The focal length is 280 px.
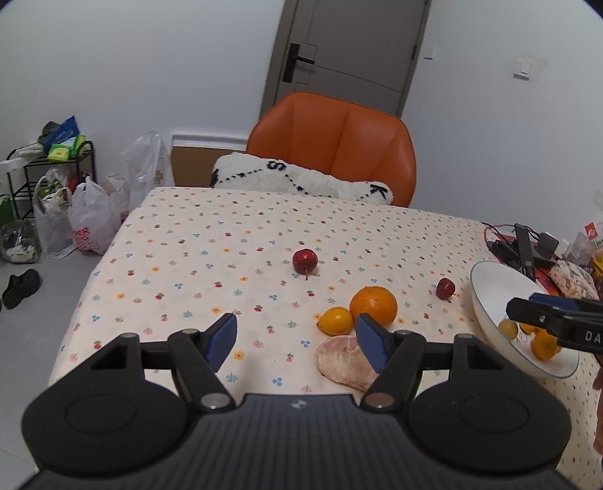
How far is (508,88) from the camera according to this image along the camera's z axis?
809mm

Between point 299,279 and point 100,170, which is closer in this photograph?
point 299,279

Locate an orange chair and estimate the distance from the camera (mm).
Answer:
[335,147], 783 mm

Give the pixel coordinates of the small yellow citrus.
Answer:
[335,320]

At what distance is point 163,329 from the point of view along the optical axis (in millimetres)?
199

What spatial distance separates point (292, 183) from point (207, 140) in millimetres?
1035

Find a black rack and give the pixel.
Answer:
(46, 163)

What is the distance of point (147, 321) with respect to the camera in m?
0.20

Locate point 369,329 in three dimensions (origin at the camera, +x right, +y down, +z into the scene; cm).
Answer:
(3.2, 3.5, 12.1)

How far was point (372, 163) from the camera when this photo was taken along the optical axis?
753 mm

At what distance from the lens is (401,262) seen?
35.8 centimetres

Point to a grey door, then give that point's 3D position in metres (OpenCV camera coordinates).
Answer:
(351, 57), at (0.309, -1.140, 1.334)

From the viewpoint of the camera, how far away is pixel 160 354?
0.09m

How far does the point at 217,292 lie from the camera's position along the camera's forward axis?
0.807 ft

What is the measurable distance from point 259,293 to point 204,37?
5.023 feet

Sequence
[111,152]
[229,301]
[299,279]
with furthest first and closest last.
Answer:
1. [111,152]
2. [299,279]
3. [229,301]

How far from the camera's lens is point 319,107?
0.75 meters

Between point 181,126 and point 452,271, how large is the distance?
5.069ft

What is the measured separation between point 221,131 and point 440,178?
4.074 feet

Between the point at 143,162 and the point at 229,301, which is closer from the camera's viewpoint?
the point at 229,301

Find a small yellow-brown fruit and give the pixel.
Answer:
[507,329]

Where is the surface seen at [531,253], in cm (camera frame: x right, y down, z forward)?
(47.5, 0.4, 42.3)
